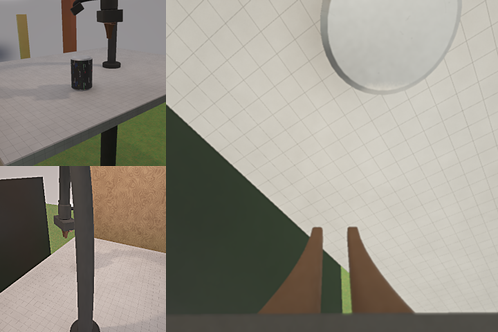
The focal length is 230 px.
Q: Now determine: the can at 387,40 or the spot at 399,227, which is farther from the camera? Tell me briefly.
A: The spot at 399,227 is more distant.
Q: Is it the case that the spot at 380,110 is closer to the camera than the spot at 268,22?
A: No
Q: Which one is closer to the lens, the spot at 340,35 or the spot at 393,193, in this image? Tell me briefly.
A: That would be the spot at 340,35.
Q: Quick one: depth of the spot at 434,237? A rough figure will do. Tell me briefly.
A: 38 centimeters, roughly.
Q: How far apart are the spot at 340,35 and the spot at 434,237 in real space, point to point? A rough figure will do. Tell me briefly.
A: approx 36 centimeters
